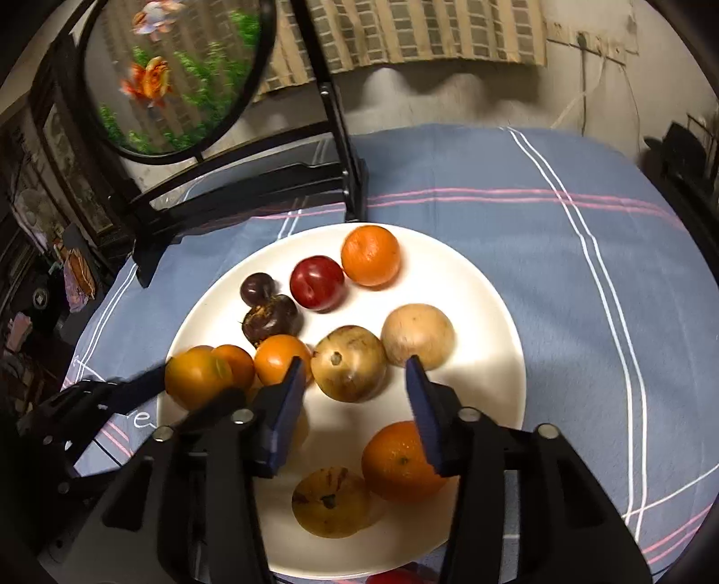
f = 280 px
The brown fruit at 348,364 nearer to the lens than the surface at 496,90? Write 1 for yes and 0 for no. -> 1
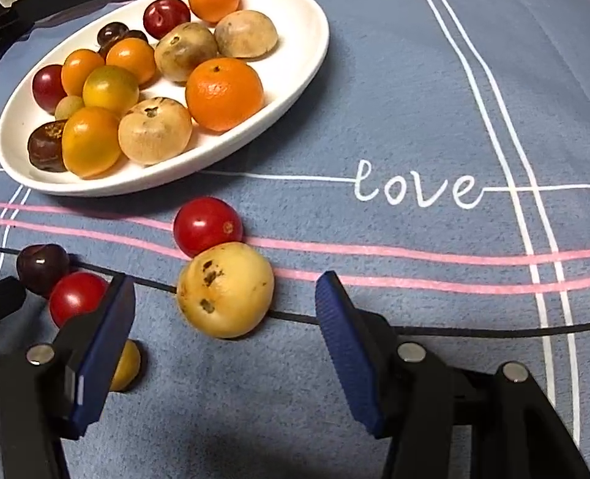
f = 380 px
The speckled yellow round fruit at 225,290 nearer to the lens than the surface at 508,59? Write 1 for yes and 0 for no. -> 1
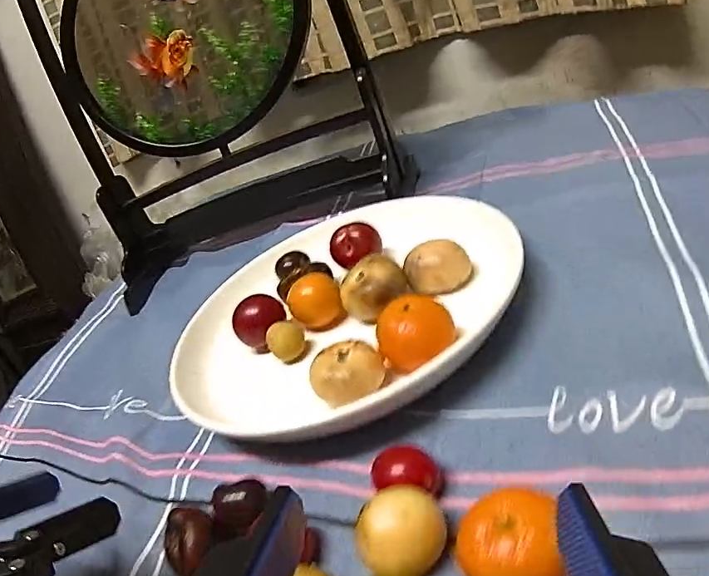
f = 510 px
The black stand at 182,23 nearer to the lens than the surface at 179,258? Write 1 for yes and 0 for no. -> 1
